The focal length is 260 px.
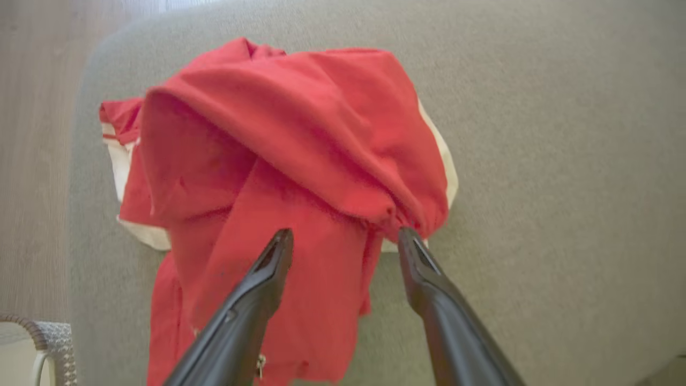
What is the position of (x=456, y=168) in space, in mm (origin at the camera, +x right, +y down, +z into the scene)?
(105, -22, 242)

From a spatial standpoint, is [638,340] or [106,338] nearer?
[106,338]

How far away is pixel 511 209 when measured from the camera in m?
0.23

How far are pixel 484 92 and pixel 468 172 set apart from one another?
10.6 centimetres

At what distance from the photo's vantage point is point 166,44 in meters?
0.29

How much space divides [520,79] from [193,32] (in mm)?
372

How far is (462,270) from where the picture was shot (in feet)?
0.68

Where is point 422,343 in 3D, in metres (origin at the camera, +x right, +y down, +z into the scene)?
(0.057, 0.106, 0.186)

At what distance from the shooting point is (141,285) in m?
0.18

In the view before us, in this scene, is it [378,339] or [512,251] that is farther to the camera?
[512,251]

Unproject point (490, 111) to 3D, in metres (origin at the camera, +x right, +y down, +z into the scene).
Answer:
(0.155, -0.085, 0.275)

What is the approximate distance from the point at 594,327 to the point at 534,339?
59mm

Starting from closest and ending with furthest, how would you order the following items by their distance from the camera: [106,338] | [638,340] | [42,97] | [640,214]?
[106,338] → [638,340] → [640,214] → [42,97]

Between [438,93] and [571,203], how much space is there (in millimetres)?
165

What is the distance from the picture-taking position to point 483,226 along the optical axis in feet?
0.73

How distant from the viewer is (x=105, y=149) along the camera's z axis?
23.3 centimetres

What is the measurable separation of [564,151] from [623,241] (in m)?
0.10

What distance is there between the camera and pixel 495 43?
0.30m

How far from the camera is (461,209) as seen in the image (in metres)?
0.23

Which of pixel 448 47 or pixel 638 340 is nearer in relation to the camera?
pixel 638 340

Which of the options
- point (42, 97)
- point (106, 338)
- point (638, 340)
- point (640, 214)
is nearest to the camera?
point (106, 338)

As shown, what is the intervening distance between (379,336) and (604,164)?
0.941 feet

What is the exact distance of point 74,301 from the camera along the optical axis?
0.19 metres
